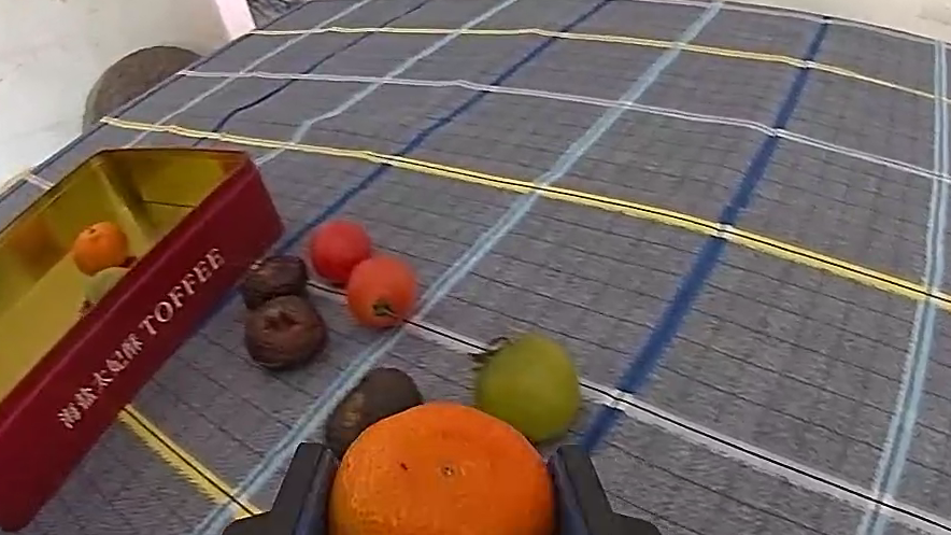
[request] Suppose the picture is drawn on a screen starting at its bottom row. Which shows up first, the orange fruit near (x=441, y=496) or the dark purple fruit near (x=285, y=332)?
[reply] the orange fruit
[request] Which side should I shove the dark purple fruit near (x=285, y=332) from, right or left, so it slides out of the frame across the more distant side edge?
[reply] left
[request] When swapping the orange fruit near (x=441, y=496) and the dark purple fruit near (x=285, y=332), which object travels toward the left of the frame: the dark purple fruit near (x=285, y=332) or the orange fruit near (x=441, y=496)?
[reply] the orange fruit
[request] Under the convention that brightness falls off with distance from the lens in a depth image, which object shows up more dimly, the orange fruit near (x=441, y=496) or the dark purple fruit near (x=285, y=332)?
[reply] the dark purple fruit
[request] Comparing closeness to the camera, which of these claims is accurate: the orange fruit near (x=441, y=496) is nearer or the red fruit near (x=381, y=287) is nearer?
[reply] the orange fruit is nearer
